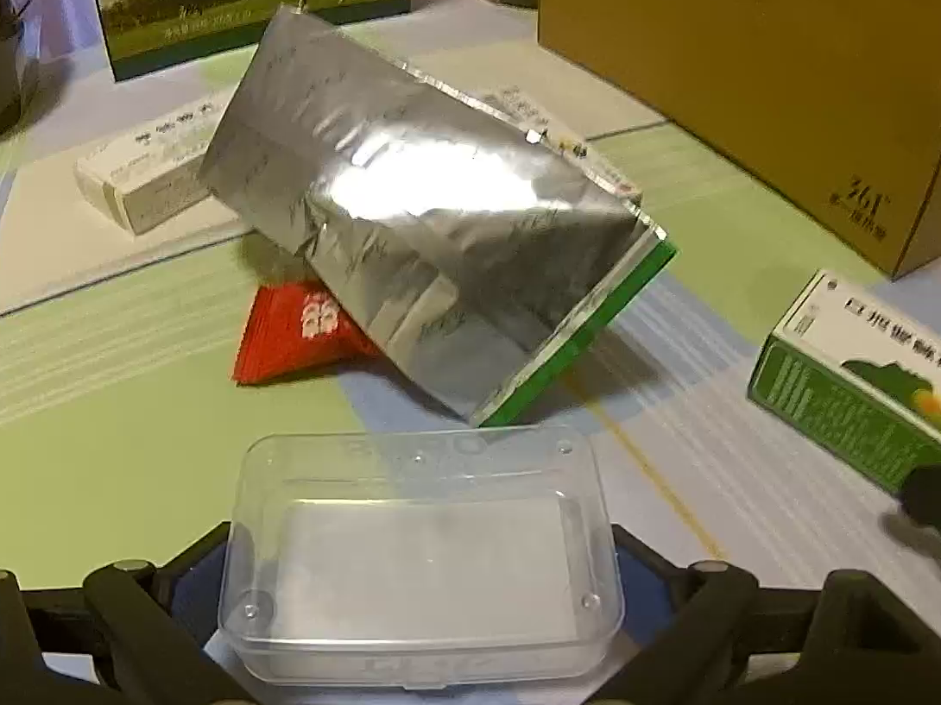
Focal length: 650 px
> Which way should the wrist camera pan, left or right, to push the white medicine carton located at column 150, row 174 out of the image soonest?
right
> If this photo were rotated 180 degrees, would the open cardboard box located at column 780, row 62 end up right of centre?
no
